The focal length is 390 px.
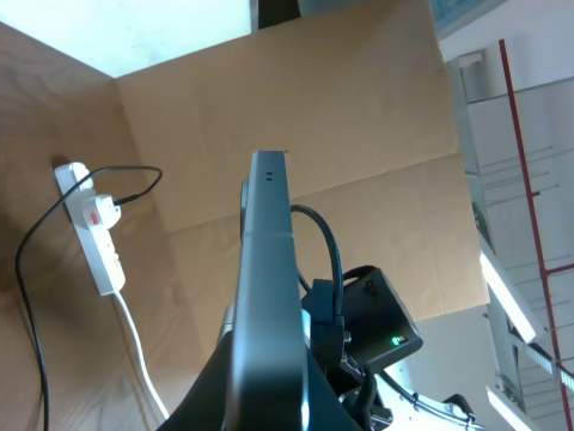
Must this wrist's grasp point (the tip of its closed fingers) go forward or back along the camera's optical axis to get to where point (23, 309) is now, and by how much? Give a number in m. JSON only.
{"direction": "forward", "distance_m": 0.308}

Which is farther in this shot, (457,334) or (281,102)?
(457,334)

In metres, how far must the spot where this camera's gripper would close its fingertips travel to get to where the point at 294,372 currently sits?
0.035

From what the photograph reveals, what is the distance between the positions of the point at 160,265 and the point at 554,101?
3.550m

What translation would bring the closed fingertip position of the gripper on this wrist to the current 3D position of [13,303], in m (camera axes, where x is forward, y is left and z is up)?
(0.296, 0.283, -0.060)

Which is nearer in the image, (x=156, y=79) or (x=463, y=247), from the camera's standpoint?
(x=156, y=79)

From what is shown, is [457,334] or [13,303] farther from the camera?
[457,334]

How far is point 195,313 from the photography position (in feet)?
3.481

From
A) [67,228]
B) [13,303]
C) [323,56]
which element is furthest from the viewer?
[323,56]

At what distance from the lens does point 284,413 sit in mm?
60

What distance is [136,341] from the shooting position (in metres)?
0.625

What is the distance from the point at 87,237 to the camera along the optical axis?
0.560 metres

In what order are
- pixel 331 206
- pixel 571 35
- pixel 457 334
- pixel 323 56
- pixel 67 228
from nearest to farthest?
pixel 67 228 → pixel 323 56 → pixel 331 206 → pixel 571 35 → pixel 457 334

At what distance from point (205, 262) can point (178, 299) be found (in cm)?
12.3

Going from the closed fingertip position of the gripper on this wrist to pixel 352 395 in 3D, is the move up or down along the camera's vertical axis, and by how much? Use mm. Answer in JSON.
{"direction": "down", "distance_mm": 99}

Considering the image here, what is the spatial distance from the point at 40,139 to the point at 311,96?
62.6cm

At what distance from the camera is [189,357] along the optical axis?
0.934m

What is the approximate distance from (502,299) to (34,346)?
143.19 inches

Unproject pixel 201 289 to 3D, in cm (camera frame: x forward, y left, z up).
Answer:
(105.1, 23.6, -20.1)

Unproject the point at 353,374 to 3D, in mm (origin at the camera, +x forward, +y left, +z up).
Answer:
(274, -46, -110)

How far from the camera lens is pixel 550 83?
324.5 cm

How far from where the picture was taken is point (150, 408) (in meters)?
0.642

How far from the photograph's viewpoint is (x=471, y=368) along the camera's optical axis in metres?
4.134

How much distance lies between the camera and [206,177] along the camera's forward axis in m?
0.996

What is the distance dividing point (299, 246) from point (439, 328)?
3578 mm

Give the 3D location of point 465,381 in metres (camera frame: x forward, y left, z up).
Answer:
(4.150, -1.848, -1.722)

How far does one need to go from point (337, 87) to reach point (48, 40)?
62.5cm
